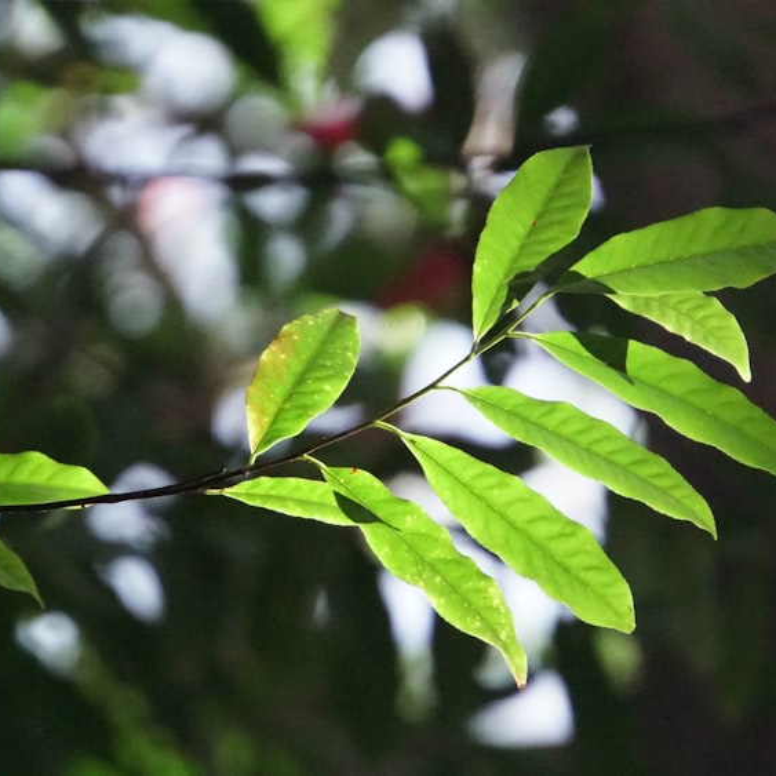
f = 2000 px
lens-to-dark shadowed leaf seen at (681, 399) distance = 58 cm.
Distance (the yellowing leaf seen at (301, 376), point (663, 269)) = 11 cm.
the yellowing leaf seen at (301, 376) depth estimate = 56 cm.
spatial distance the dark shadowed leaf seen at (681, 399) to point (671, 270) = 4 cm.
spatial distance point (552, 223) to point (523, 532) = 9 cm.
point (523, 532) depth value = 58 cm.
point (663, 269) depth estimate = 57 cm.
